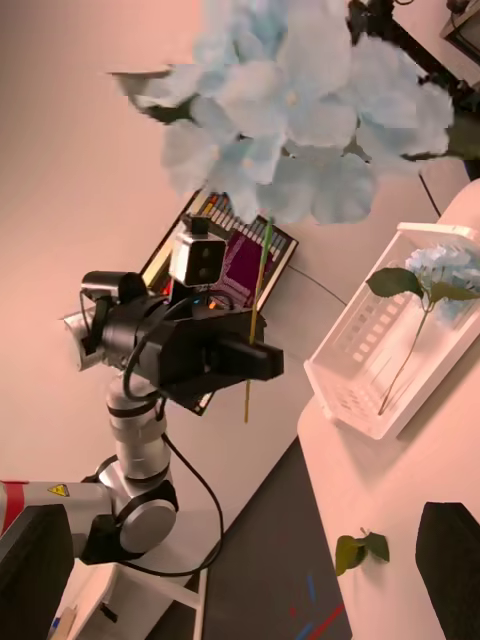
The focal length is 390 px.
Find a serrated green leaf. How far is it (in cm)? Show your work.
Location: (384, 283)
Edges: (395, 294), (396, 268)
Apparent span = √((396 − 395)² + (294 − 268)²) = 26 px
Actual span ≈ 4.6 cm
Distance from the camera = focal length × actual span / apparent span = 390 × 4.6 / 26 = 69.0 cm
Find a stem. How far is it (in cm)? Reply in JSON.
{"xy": [384, 405], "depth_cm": 71.6}
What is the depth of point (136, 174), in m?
2.23
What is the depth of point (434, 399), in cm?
62.7
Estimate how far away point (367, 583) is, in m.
0.55
